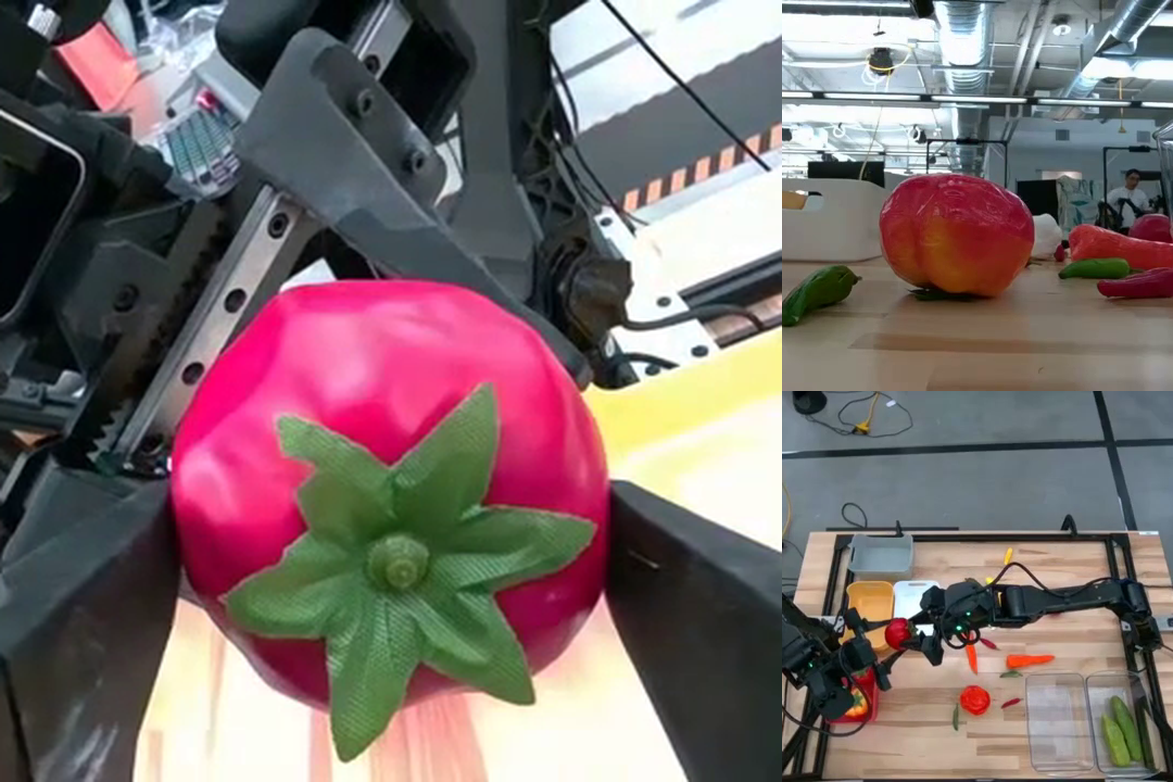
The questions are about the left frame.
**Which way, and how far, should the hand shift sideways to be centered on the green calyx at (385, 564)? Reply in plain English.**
The left-right offset of the green calyx at (385, 564) with respect to the end effector is 3 mm left.

